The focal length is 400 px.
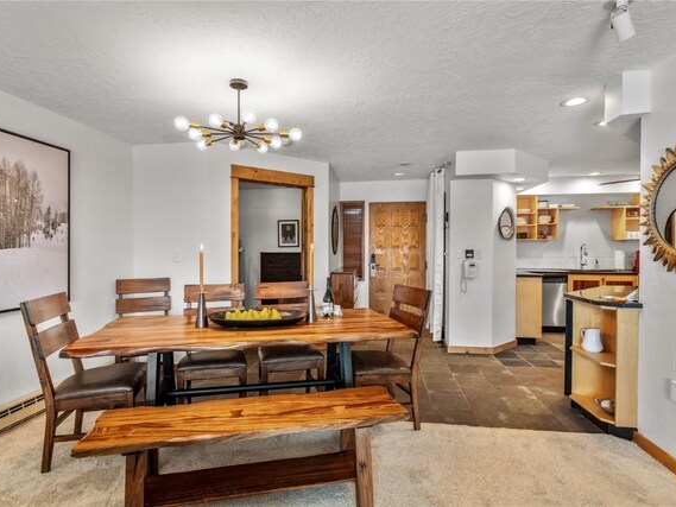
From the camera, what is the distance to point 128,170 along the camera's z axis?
13.2 feet

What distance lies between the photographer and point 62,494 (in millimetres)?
1903

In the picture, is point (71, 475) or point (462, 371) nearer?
point (71, 475)

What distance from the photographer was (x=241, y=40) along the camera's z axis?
206 cm

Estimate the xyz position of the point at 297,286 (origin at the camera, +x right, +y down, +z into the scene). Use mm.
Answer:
(-315, 257, 3065)

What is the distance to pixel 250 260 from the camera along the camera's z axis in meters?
6.67

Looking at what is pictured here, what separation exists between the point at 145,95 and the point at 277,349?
203 centimetres

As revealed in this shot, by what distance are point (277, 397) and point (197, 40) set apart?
1842 millimetres

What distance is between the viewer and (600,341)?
297 centimetres

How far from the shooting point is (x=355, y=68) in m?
2.40

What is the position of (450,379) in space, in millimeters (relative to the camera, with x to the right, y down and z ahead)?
(1043, 1170, 3738)

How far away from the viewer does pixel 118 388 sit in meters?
2.11

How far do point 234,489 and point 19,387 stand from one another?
2.18 meters

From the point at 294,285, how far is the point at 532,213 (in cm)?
458

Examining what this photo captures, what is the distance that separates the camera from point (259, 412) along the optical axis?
168 centimetres

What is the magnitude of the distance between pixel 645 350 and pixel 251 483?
2.43 meters

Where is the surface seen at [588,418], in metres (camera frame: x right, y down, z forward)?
(1.78, 1.17, 2.90)

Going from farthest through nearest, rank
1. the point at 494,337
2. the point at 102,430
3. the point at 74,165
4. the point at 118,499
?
the point at 494,337
the point at 74,165
the point at 118,499
the point at 102,430

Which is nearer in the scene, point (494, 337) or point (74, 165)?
point (74, 165)

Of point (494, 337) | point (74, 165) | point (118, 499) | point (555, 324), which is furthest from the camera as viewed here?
point (555, 324)

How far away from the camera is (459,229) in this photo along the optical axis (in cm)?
476

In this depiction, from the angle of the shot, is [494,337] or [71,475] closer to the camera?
[71,475]

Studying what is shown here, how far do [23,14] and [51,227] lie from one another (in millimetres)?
1735
